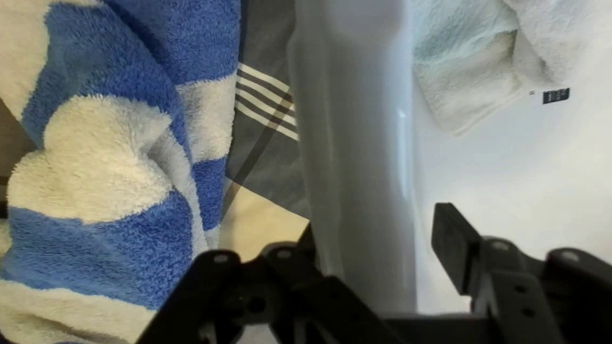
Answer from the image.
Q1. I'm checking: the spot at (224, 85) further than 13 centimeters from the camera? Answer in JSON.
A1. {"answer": true}

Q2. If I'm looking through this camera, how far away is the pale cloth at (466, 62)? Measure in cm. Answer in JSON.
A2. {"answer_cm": 31.9}

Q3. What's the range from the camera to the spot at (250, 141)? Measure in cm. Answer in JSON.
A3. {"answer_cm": 33.2}

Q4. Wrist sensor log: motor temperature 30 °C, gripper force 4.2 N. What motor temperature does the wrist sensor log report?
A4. The log reports a motor temperature of 30 °C.

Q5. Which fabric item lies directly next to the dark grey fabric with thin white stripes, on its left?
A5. The fluffy blue and white striped towel lies directly to its left.

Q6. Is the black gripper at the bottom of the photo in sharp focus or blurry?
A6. Blurry

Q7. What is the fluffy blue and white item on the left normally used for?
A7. Drying things

